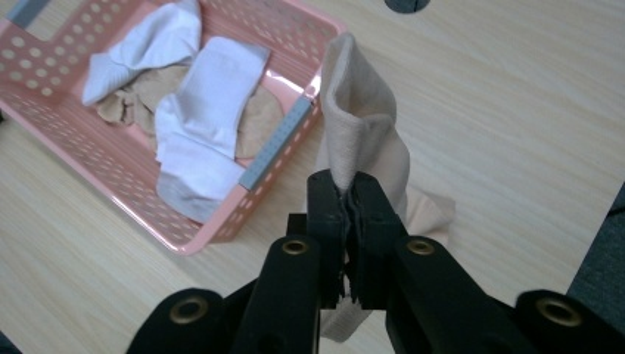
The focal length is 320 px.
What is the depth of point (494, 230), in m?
0.273
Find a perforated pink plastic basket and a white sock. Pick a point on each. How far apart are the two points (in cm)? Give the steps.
Perforated pink plastic basket: pixel (55, 87), depth ≈ 35.3 cm
White sock: pixel (159, 44), depth ≈ 33.9 cm
Gap across the image ≈ 13.0 cm
Depth gap = 35.3 − 33.9 = 1.4 cm
Straight-line distance = √(gap across the image² + depth gap²) = √(13.0² + 1.4²) = 13.1 cm
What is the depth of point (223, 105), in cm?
31.9
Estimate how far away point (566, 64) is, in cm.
29.6
